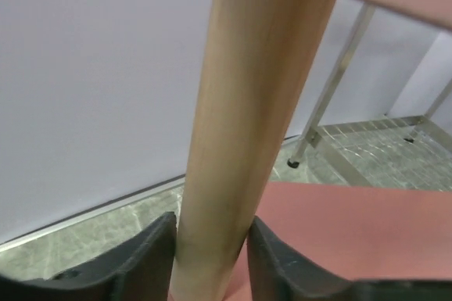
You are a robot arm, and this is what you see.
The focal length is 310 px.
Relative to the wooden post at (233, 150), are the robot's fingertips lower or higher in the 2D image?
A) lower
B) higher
A
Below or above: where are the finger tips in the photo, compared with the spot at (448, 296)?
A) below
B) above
B
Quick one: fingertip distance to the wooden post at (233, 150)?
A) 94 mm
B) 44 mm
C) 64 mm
C
